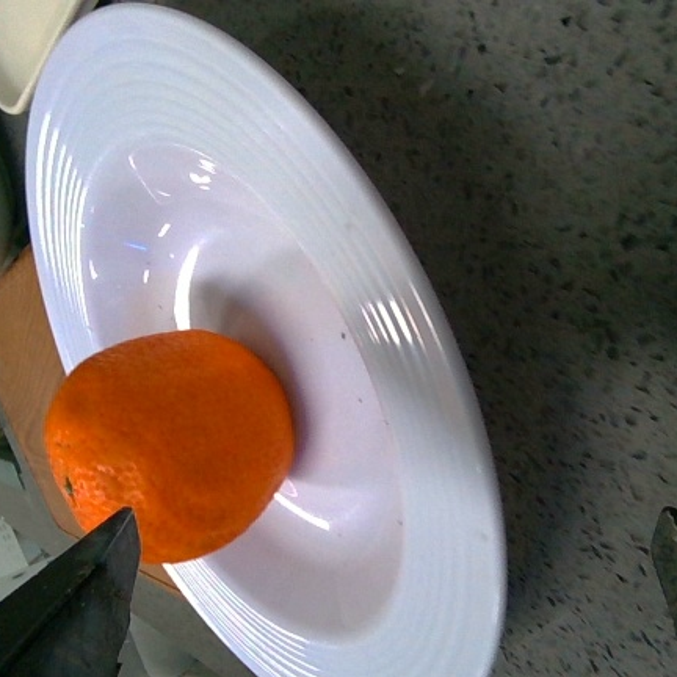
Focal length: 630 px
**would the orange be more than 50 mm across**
Yes

